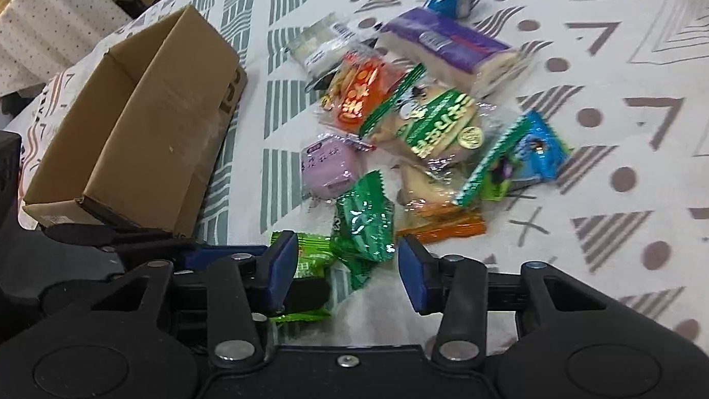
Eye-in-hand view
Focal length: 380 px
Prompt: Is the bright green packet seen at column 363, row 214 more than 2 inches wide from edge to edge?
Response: no

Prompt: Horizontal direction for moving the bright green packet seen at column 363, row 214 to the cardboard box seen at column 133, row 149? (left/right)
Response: left

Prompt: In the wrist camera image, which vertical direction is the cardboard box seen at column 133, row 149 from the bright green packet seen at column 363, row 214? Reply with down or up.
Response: up

